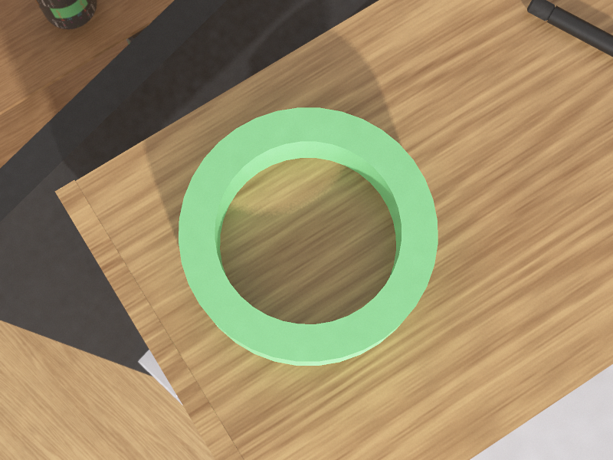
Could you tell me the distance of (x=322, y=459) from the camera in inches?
15.41

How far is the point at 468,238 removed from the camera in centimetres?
41.1

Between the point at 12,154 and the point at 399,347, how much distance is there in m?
1.15

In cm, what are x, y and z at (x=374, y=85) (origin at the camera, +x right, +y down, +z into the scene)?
(3.0, -6.4, 42.5)

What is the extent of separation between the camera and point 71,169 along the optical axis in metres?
0.49

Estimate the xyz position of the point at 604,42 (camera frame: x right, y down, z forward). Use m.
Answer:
(0.132, -0.083, 0.421)

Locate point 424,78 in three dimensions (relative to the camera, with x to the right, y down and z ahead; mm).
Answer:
(53, -68, 426)

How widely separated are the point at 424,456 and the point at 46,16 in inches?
38.06

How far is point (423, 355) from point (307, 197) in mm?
84

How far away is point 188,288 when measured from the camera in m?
0.41

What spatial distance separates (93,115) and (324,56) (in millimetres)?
129

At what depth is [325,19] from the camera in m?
0.66

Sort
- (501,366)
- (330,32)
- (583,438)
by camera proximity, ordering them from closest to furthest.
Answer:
1. (501,366)
2. (330,32)
3. (583,438)

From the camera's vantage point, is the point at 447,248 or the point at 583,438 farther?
the point at 583,438

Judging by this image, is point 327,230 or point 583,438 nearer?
point 327,230

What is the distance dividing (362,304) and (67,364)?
1.29 m

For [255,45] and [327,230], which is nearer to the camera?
[327,230]

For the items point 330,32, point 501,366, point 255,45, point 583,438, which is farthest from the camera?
point 583,438

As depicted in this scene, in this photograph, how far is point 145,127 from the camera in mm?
534

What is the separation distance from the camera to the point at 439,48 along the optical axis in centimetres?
42.9

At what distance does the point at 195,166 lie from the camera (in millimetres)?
417

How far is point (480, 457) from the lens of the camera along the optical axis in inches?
38.75

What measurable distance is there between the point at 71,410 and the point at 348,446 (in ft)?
4.20
